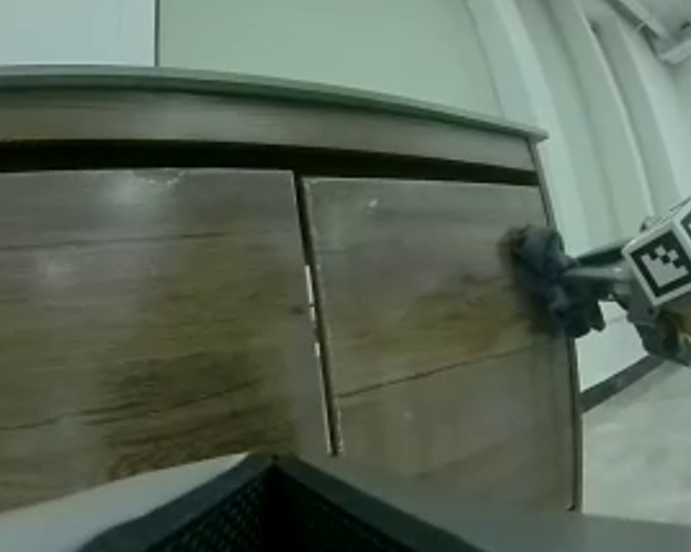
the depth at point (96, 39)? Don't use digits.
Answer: Seven hundred thirty millimetres
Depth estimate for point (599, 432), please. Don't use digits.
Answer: One thousand two hundred forty-four millimetres
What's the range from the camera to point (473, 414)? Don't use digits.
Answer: Four hundred twelve millimetres
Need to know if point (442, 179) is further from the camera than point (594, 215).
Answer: No
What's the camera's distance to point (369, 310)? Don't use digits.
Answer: Three hundred sixty-two millimetres
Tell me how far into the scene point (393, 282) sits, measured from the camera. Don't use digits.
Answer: Three hundred seventy-nine millimetres
